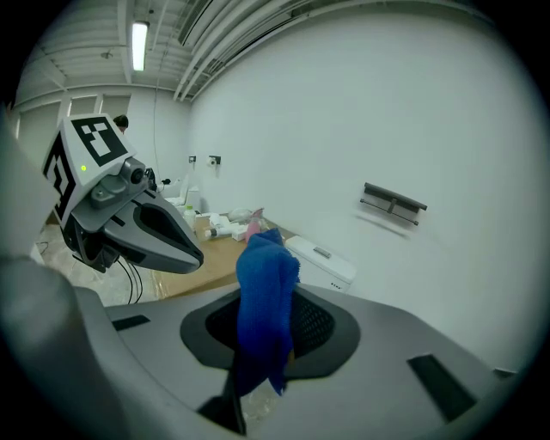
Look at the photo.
depth from camera for the point at (327, 309)
In cm, please. Digits only.
5.9

What is the depth value of the cloth at (263, 303)? In cm, please. Digits only.
7.1

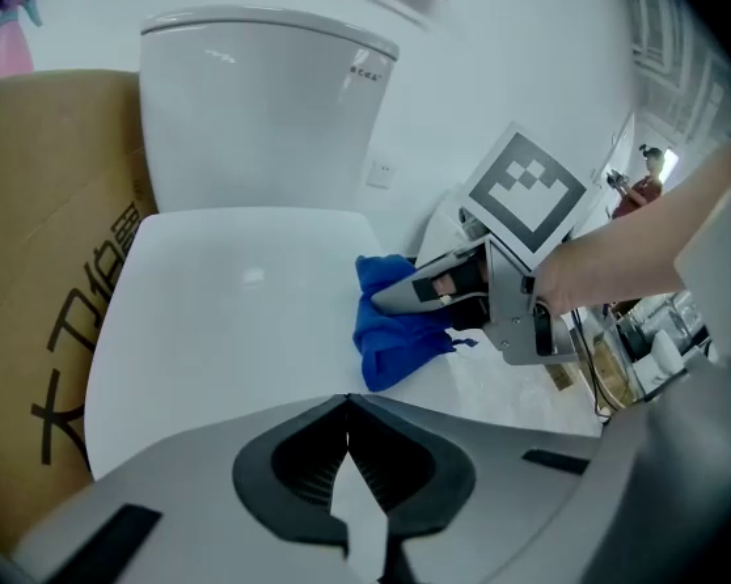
depth from camera for the point at (342, 392)
In cm, please. Digits only.
16.0

What is the depth value of the wall socket at (384, 170)? In cm, please. Digits only.
59.9

